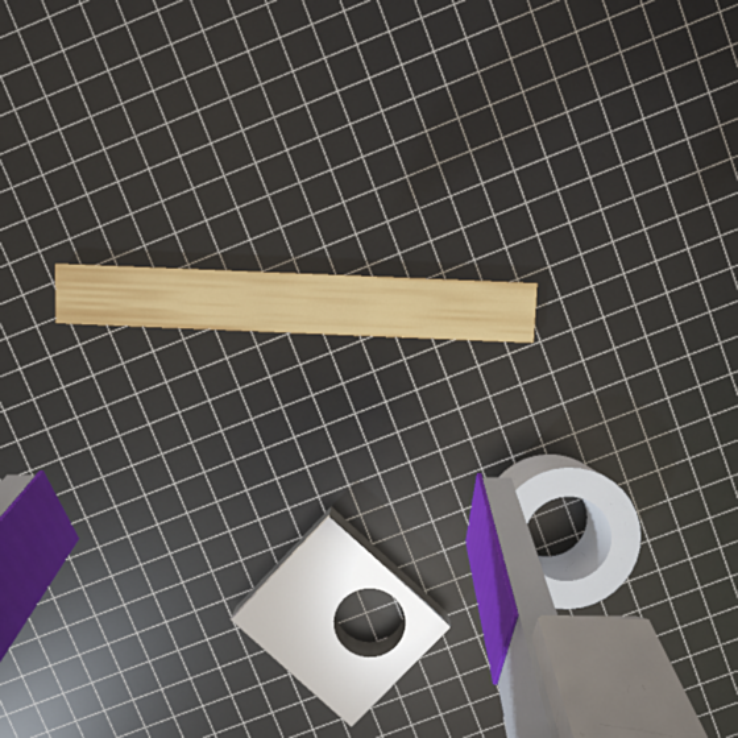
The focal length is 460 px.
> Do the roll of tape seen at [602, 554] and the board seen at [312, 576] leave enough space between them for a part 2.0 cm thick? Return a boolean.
True
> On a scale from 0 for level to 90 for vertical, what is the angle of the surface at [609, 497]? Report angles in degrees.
0°.
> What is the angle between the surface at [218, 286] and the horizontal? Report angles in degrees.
0°.
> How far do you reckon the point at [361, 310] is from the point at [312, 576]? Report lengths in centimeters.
10.5 cm.
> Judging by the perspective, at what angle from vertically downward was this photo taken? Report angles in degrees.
4°.
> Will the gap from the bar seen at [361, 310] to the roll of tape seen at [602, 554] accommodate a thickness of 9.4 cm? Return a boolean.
False
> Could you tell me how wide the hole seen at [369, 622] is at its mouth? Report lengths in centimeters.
2.9 cm.
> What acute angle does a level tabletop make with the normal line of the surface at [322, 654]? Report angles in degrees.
90°.
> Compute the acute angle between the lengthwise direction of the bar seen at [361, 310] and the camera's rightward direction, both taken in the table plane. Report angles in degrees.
2°.
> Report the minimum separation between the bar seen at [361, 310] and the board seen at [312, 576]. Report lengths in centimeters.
7.0 cm.
